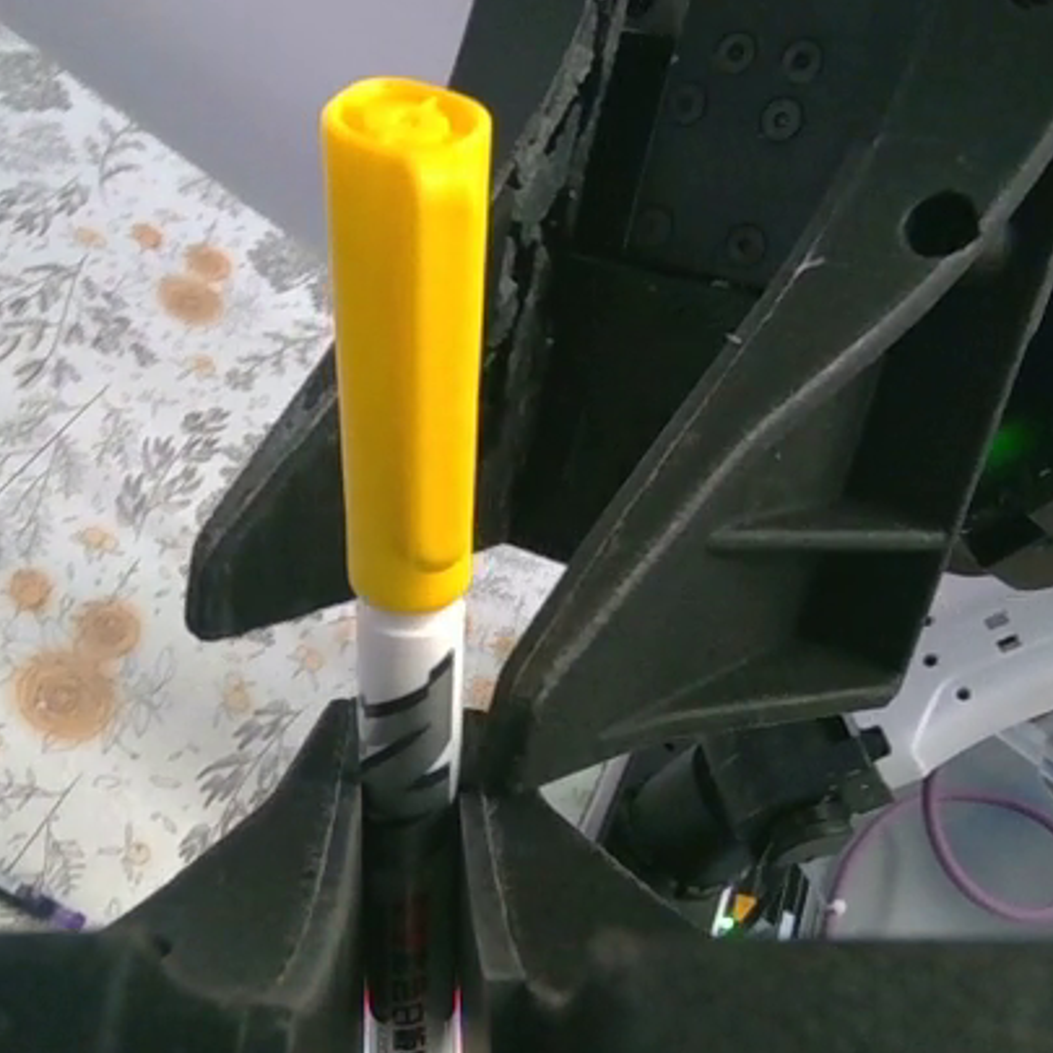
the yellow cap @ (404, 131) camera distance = 78 millimeters
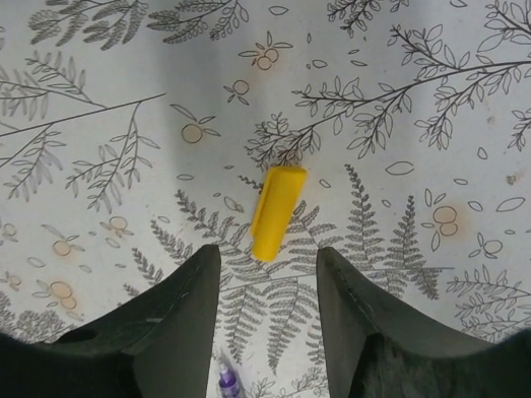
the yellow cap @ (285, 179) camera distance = 170 millimeters
